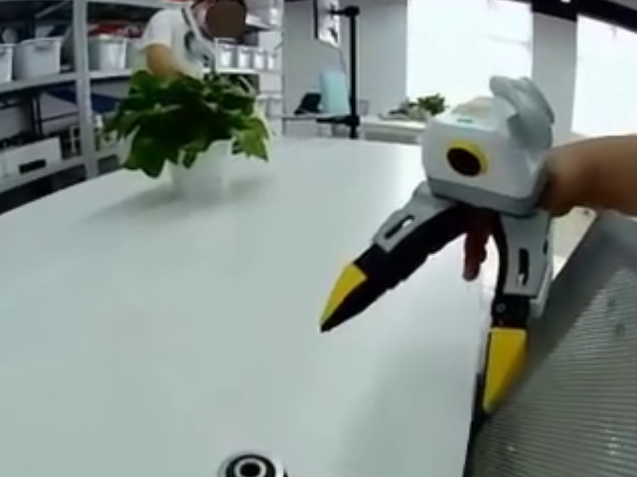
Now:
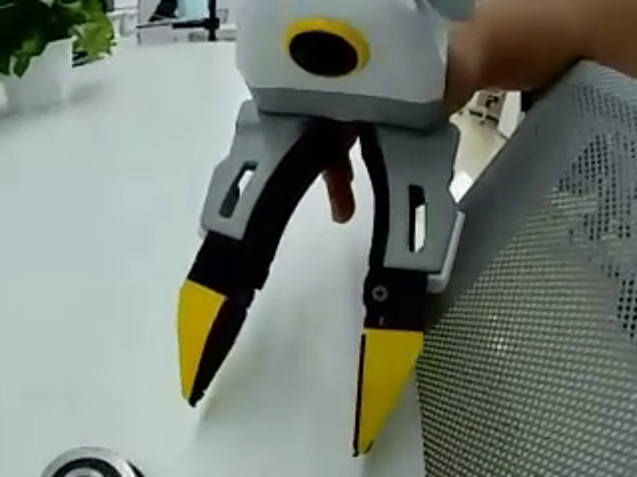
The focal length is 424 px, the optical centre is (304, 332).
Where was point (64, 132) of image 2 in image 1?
[230, 227]
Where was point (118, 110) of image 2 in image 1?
[274, 212]
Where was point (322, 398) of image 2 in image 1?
[402, 445]
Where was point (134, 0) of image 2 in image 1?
[279, 86]
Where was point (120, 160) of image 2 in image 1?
[279, 262]
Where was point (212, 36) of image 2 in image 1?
[353, 132]
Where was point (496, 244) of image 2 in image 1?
[540, 353]
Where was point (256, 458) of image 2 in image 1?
[355, 472]
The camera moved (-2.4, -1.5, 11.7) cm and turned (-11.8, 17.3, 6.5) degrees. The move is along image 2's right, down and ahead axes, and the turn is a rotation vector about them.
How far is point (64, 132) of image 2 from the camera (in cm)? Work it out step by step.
Same point in image 1: (230, 227)
Lens distortion: too large to triangulate
Depth by eye ≈ 46.1 cm
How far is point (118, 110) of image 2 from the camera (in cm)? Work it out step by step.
Same point in image 1: (274, 212)
Lens distortion: too large to triangulate
Depth by eye ≈ 53.3 cm
